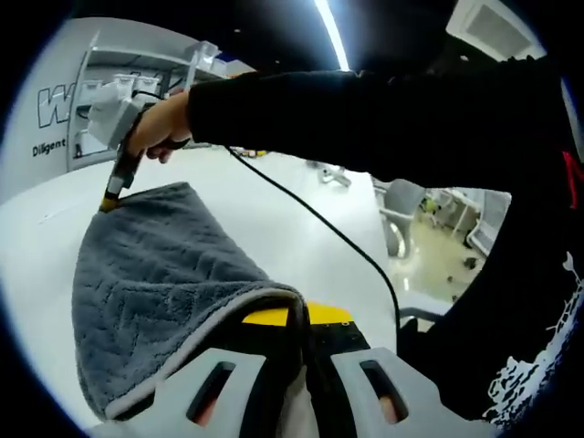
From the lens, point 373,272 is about 8.8 in away.
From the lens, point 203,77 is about 81.7 in away.
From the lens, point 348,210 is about 17.6 in away.
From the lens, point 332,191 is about 23.6 in away.
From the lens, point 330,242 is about 11.1 in away.
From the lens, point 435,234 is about 120.7 in away.
